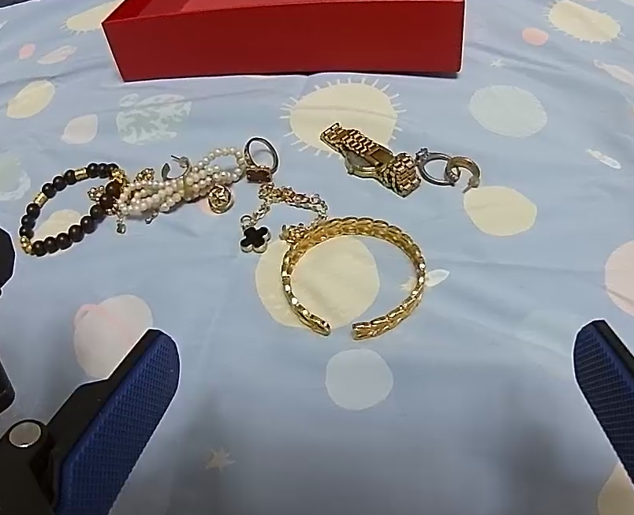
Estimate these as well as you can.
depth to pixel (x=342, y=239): 21.4 cm.
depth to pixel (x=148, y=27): 27.7 cm.
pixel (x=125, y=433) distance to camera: 8.8 cm.
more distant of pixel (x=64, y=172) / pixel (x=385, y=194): Pixel (x=64, y=172).
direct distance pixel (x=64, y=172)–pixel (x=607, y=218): 30.0 cm.
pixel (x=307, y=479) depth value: 15.5 cm.
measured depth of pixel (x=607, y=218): 20.1 cm.
